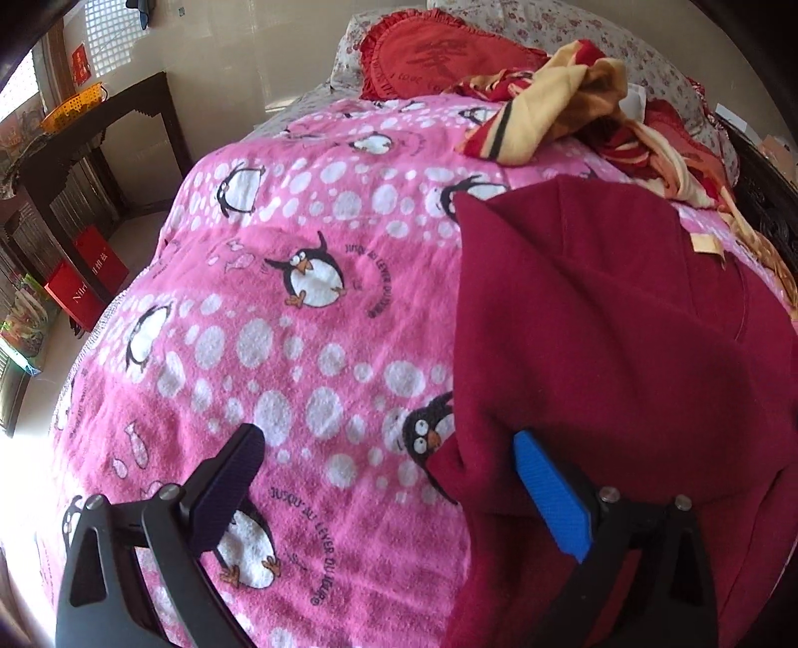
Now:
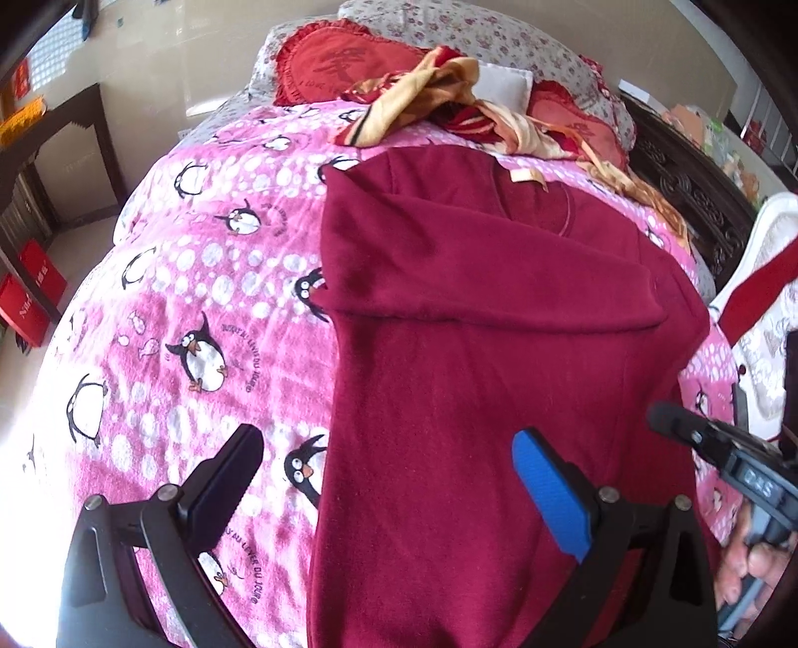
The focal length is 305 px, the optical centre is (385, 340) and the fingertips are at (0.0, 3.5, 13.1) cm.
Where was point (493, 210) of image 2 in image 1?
[683, 300]
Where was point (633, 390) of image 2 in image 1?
out of view
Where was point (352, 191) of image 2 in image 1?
[511, 247]
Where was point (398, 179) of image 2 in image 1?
[571, 231]
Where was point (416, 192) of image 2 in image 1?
[597, 259]
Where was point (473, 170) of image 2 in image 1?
[663, 231]
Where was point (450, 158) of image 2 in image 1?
[639, 209]
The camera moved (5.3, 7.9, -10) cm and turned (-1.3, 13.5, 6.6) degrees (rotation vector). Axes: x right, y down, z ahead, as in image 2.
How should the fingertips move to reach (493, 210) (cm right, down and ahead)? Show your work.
Match in image 1: (683, 300)
Lens distortion: too large to triangulate
Estimated depth ~ 27.2 cm
Right of the camera ~ 10.7 cm
Down from the camera ~ -13.0 cm
From the fingertips = (right, down, depth) - fingertips = (10.7, -13.0, 27.2) - (0.0, 3.5, 13.1) = (10.7, -16.5, 14.1) cm
If I closed now, would that point be between the fingertips? no
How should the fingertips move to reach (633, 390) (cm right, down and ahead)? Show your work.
Match in image 1: out of view, so can't triangulate
Estimated depth ~ 20.8 cm
Right of the camera ~ 22.5 cm
Down from the camera ~ 4.5 cm
From the fingertips = (right, down, depth) - fingertips = (22.5, 4.5, 20.8) - (0.0, 3.5, 13.1) = (22.5, 1.0, 7.7) cm
If I closed now, would that point be between the fingertips? no
